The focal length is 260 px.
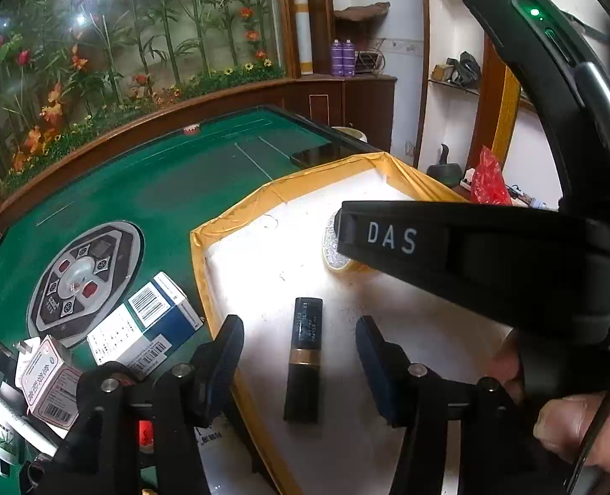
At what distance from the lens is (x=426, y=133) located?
3.603 ft

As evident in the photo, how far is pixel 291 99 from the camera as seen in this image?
1.231 meters

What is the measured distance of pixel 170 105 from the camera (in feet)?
3.187

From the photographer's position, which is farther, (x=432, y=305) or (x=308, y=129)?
(x=308, y=129)

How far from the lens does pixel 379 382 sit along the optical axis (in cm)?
7.9

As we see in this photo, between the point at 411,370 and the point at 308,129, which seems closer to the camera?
the point at 411,370

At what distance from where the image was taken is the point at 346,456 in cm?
10.2

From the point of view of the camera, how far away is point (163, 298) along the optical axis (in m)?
0.145

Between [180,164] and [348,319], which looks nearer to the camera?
[348,319]

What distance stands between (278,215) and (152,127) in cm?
111.4

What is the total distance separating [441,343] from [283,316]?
10.4cm

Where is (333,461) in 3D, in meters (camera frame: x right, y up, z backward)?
(0.016, -0.110, -0.101)

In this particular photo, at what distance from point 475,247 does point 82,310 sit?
30.2 cm

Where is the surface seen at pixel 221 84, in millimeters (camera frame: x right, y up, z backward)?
(-403, 800, -1049)

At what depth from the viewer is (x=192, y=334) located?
164 millimetres

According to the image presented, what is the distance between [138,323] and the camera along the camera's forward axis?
12.9 cm

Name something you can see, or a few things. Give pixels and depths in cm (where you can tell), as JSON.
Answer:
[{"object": "white tray", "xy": [233, 234], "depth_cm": 19.8}, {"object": "black tube", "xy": [304, 357]}]

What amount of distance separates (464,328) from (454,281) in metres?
0.121
